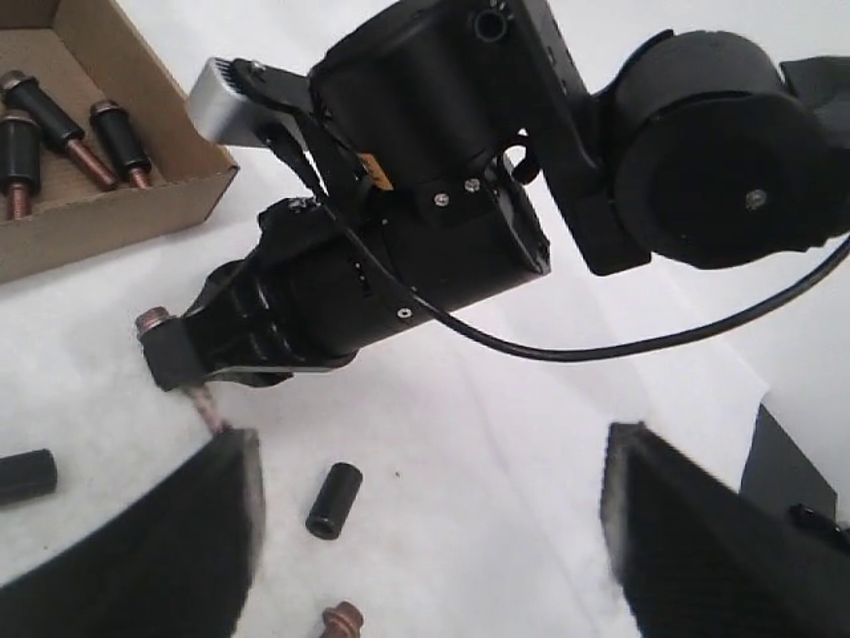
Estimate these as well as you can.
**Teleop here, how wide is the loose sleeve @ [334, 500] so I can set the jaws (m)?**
0.017 m

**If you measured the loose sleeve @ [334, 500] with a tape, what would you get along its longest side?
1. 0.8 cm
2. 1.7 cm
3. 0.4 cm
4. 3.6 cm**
4

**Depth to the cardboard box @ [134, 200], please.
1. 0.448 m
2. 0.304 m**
2

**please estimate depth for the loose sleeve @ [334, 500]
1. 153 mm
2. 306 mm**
2

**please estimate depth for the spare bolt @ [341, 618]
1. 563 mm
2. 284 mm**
2

